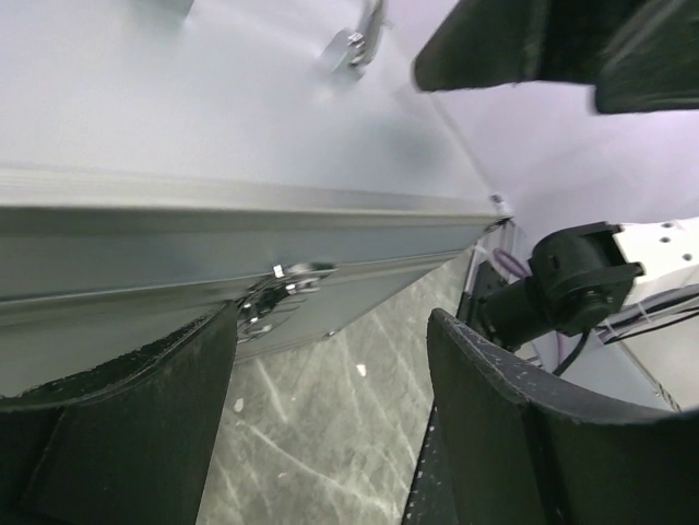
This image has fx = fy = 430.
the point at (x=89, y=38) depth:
95 millimetres
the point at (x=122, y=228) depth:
84 millimetres
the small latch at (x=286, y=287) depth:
152 millimetres
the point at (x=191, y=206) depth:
90 millimetres
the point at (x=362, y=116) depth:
169 millimetres
